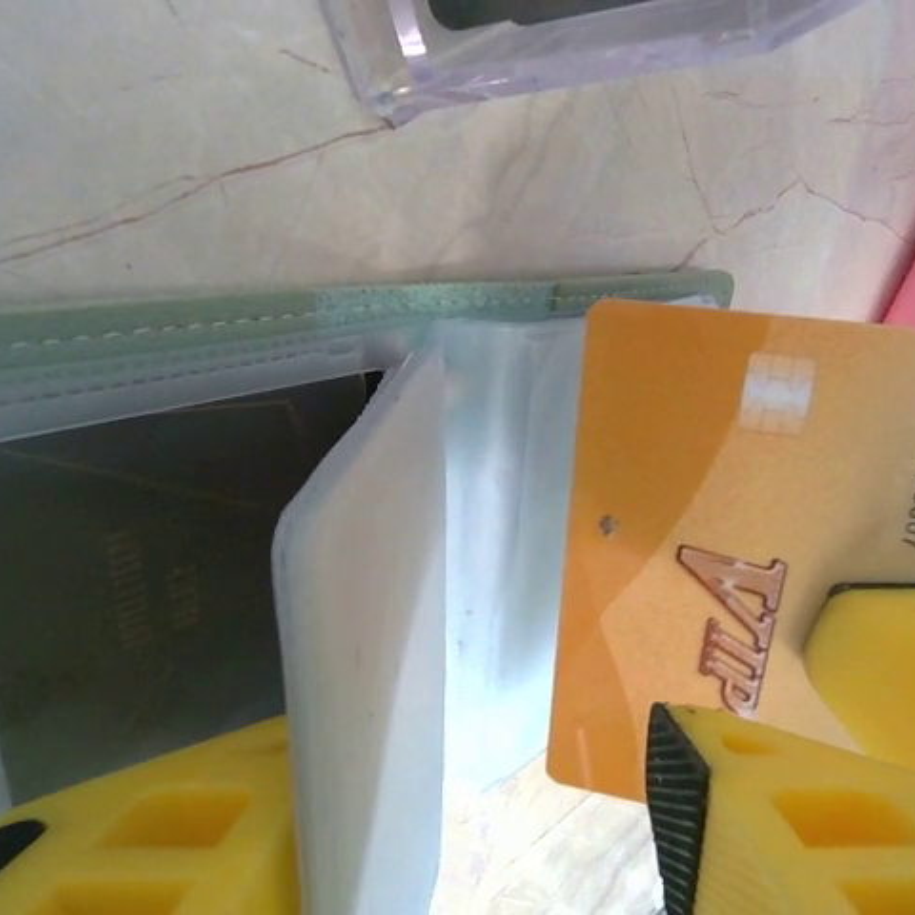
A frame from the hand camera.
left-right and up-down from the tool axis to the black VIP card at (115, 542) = left: 4.8 cm and up: 2.4 cm
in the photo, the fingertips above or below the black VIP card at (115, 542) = below
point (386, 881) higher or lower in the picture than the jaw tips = lower
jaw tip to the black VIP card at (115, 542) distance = 5.4 cm
